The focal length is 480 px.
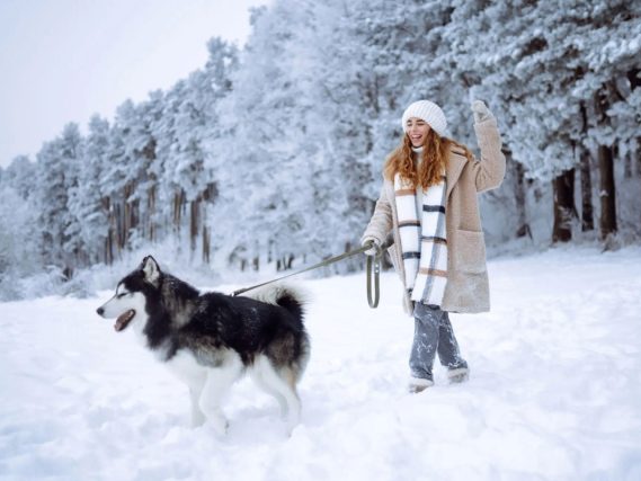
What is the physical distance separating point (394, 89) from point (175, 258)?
36.0 ft

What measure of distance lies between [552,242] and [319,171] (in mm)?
7794

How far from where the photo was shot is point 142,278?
145 inches

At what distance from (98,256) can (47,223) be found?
6646mm

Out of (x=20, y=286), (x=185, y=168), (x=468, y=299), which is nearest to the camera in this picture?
(x=468, y=299)

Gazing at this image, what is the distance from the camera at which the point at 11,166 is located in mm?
62243

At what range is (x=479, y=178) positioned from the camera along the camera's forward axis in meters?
3.60

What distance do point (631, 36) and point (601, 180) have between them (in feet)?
14.9

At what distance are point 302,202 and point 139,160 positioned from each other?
1129 inches

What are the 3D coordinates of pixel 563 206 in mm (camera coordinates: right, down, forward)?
(7589, -1052, 14791)

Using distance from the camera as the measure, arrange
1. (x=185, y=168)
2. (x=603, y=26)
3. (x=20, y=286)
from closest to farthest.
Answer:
(x=603, y=26) < (x=20, y=286) < (x=185, y=168)

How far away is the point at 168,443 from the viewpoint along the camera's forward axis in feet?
10.7

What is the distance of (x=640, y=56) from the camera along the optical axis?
10.5m

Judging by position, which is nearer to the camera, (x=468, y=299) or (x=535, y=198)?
(x=468, y=299)

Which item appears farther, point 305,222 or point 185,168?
point 185,168

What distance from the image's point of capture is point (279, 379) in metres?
3.57

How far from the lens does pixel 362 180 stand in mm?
15430

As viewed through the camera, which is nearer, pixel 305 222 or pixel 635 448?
pixel 635 448

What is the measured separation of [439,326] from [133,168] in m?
40.5

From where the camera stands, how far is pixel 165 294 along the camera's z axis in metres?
3.67

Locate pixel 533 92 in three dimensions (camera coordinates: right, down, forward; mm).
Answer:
(5532, -3833, 12327)

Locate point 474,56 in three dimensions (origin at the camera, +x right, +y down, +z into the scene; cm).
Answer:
(412, -490, 1269)

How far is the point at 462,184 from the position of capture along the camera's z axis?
11.9ft
